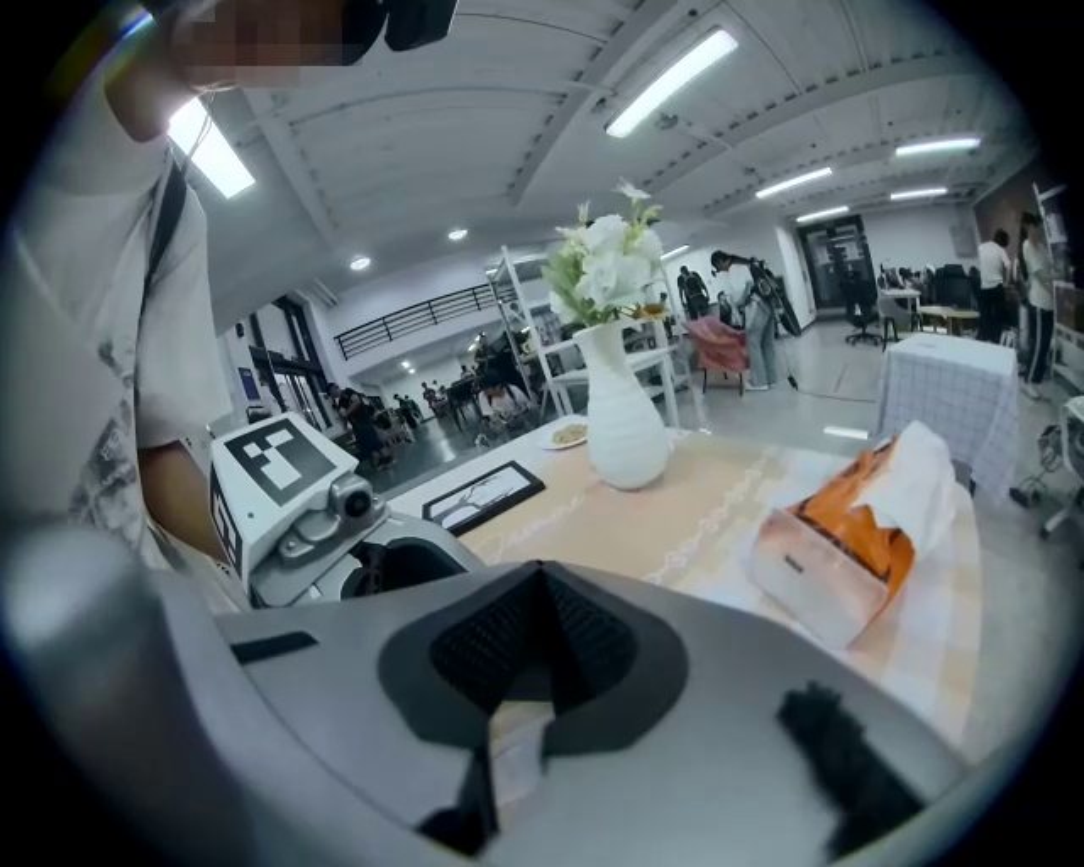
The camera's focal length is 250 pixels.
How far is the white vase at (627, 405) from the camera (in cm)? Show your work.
True size ~ 7.6 cm
Opposite edges: (587, 412), (651, 401)
Apparent size = sqrt((651 - 587)**2 + (412 - 401)**2) = 65 px
Distance from the camera = focal length * true size / apparent size = 250 * 7.6 / 65 = 29.2 cm
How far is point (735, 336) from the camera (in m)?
2.322
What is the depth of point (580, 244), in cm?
20.5
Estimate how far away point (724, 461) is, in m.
0.290
